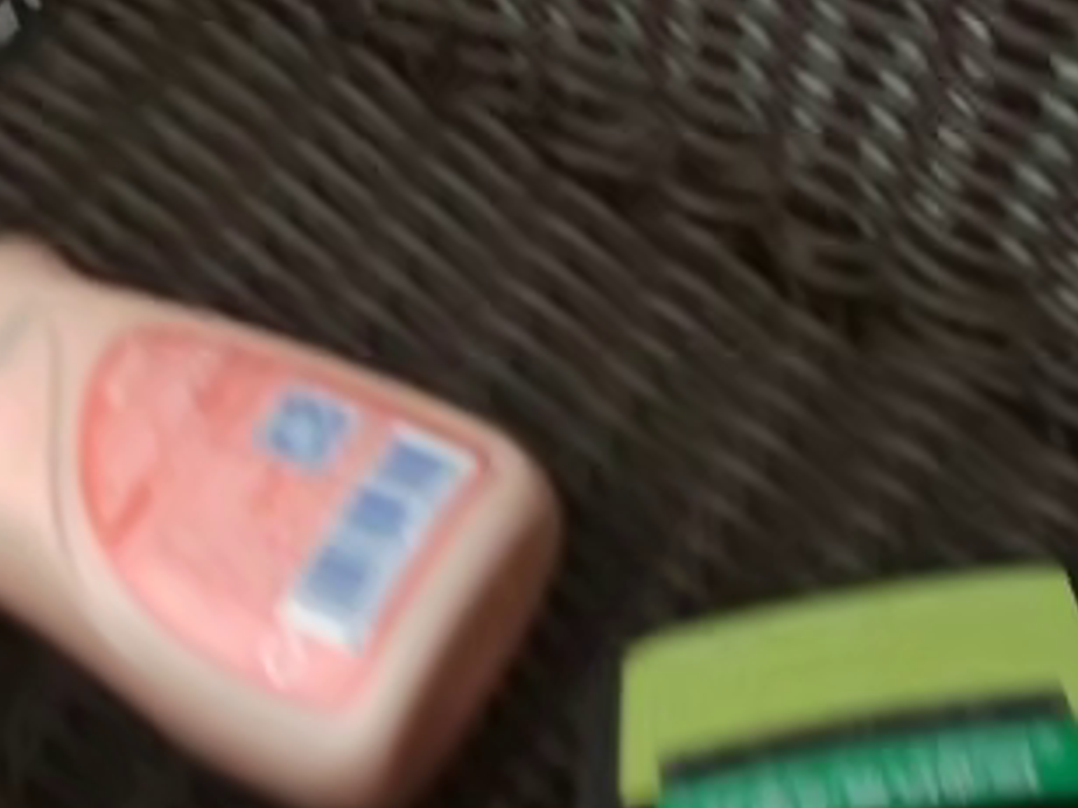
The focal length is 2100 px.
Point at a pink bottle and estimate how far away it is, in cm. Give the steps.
Location: (176, 505)
Edges: (49, 638), (211, 315)
Span in the image = √((211 - 49)² + (638 - 315)²) = 361 px
Actual span ≈ 4.5 cm
Depth = focal length × actual span / span in the image = 2100 × 4.5 / 361 = 26.2 cm
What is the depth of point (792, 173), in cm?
27.7
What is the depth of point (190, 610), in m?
0.25
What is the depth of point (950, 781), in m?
0.20
